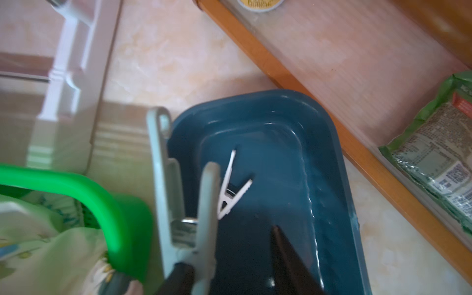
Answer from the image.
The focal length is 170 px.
Quick one: lateral offset from the jaws to the dark blue tray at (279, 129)?
A. right by 0.05 m
B. left by 0.05 m
A.
Left or right of the gripper: the white clothespin?
A. right
B. left
B.
how far in front of the tool tip is the dark blue tray, along the approach
A. 0.23 m
B. 0.14 m
B.
What is the depth gap between the gripper fingertips and the white clothespin, along the approach direction only?
A. 0.19 m
B. 0.09 m
C. 0.02 m
D. 0.04 m
B.
